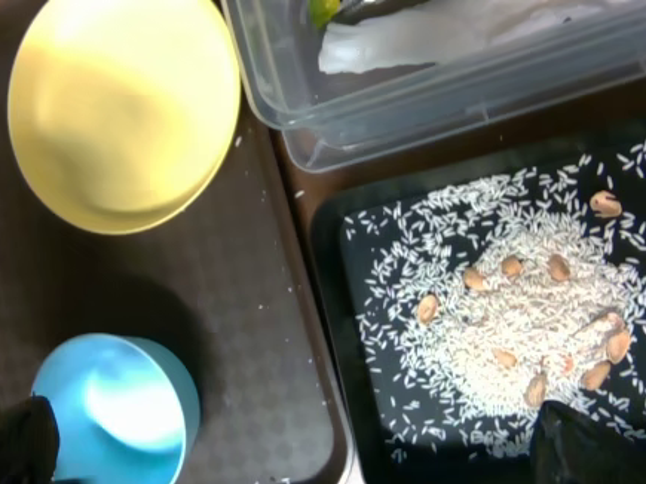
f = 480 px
[request] How far away along the pointing direction is the dark brown tray at x=195, y=284 from the gripper fingertips? (Unit: inches) Use a full sentence.
[reply] The dark brown tray at x=195, y=284 lies ahead of the gripper tips, along the gripper axis, by 9.1 inches.
[request] How far away along the pointing direction is the black tray at x=446, y=481 from the gripper fingertips? (Unit: inches) Use a full sentence.
[reply] The black tray at x=446, y=481 lies ahead of the gripper tips, along the gripper axis, by 5.5 inches.
[request] How far away along the pointing direction is the yellow plate at x=125, y=82 from the gripper fingertips? (Unit: inches) Use a full sentence.
[reply] The yellow plate at x=125, y=82 lies ahead of the gripper tips, along the gripper axis, by 11.7 inches.
[request] The yellow plate at x=125, y=82 — how much sideways and how much up or down to line up? (Unit: inches) Use a full sentence.
[reply] To face the yellow plate at x=125, y=82 head-on, the hand should translate 4.7 inches to the left and 1.9 inches up.
[request] Which way should you move, and how far in each direction, so you point directly at the black tray at x=446, y=481? (Unit: inches) Use a full sentence.
[reply] Relative to where the gripper currently aims, the black tray at x=446, y=481 lies 3.8 inches to the right and 6.7 inches down.
[request] In this wrist-cam shot, is the dark brown tray at x=195, y=284 on the left or the right side of the fingers? Use a full sentence.
[reply] The dark brown tray at x=195, y=284 is positioned to the gripper's left.
